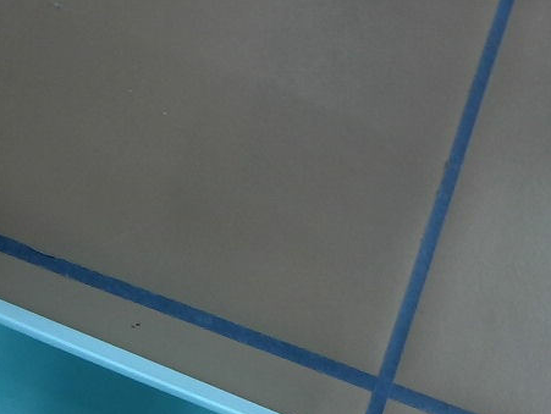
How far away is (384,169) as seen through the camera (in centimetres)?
38.9

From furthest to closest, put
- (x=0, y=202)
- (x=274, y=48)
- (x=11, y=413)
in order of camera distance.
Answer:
(x=274, y=48) → (x=0, y=202) → (x=11, y=413)

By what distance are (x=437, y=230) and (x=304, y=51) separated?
15.3cm

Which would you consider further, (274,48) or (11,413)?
(274,48)

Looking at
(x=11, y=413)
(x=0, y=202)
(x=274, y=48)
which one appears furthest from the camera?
(x=274, y=48)

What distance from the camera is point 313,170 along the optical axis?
0.384 meters

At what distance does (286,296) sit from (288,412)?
74 millimetres

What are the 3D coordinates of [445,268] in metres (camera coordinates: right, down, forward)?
(0.113, 0.041, 0.382)

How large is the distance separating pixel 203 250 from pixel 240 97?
108 millimetres

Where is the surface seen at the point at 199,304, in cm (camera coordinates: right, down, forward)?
(-4.9, 6.3, 36.2)

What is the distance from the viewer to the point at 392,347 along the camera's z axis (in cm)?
37.0

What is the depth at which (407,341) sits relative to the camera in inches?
14.65

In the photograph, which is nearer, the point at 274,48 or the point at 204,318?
the point at 204,318

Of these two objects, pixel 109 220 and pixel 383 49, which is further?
pixel 383 49

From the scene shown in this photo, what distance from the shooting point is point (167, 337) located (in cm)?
35.7

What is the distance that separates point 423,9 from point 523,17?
0.073 meters

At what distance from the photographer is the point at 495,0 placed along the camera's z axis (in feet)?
1.368

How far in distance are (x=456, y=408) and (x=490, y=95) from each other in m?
0.215

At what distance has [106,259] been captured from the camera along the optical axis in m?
0.361

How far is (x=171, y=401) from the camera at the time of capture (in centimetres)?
34.5

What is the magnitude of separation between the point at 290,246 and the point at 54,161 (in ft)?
0.544

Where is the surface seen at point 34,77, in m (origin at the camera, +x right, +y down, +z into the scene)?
(-0.162, -0.087, 0.375)

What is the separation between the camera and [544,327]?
0.382 meters
